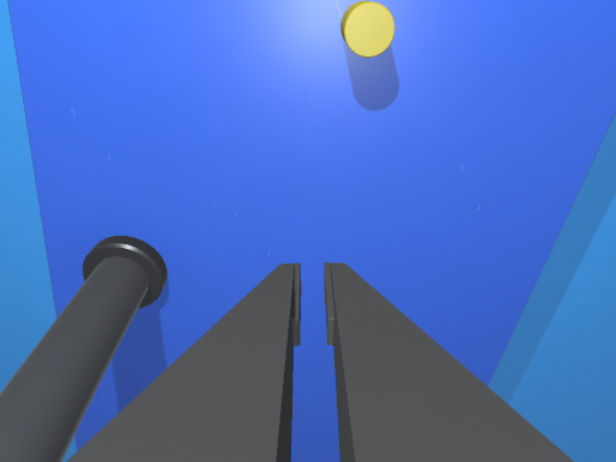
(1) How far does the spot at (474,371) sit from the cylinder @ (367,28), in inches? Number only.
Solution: 18.0
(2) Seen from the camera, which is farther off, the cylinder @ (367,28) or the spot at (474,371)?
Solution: spot at (474,371)
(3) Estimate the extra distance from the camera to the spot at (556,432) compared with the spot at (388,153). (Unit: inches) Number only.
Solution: 55.2
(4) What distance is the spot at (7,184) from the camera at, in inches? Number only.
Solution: 52.9
